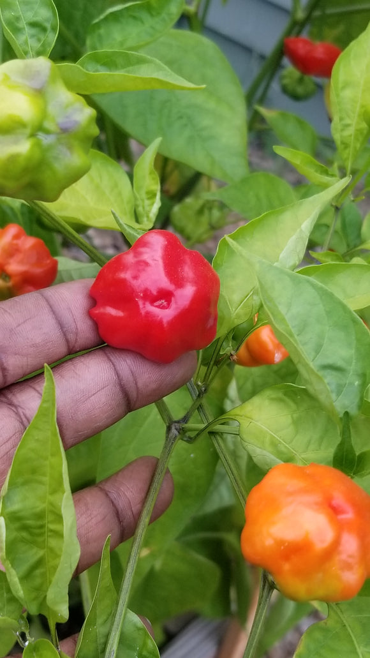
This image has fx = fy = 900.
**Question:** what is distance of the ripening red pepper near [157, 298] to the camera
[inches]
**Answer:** 11.9 in

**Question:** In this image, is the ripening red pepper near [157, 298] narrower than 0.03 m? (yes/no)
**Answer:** no

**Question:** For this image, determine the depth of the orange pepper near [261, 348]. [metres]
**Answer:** 0.324 m

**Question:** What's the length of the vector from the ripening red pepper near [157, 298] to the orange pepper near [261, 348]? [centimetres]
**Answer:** 4.6 cm

